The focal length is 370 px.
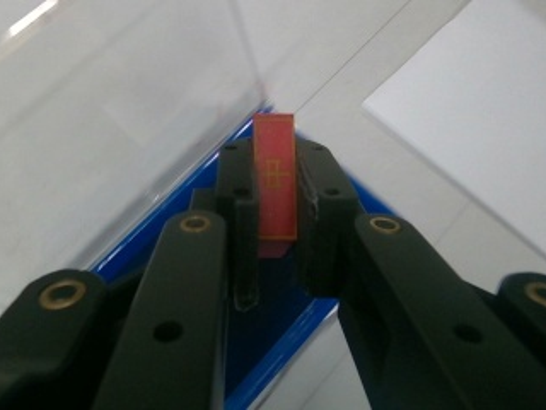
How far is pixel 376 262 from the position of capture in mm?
70

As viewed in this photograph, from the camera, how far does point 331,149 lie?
18.5 cm

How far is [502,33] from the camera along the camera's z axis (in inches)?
8.12

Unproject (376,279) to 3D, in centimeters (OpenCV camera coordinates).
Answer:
(1.9, 1.4, 7.0)

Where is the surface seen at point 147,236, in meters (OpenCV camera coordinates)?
(-0.053, 0.013, 0.153)

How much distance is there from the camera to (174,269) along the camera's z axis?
6.5cm

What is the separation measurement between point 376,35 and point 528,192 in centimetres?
11.0

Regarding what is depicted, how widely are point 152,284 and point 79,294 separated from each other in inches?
0.51

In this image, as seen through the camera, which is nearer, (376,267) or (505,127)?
(376,267)

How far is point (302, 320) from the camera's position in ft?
0.487

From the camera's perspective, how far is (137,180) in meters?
0.175

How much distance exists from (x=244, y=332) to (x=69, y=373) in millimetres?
102

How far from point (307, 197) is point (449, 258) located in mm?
111

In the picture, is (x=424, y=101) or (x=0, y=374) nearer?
(x=0, y=374)

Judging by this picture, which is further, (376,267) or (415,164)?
(415,164)

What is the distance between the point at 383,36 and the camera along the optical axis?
0.672 feet

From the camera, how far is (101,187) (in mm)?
173

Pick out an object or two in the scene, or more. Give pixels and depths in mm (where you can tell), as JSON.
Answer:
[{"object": "clear lid", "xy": [79, 127]}, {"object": "small red card", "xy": [275, 183], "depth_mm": 106}]
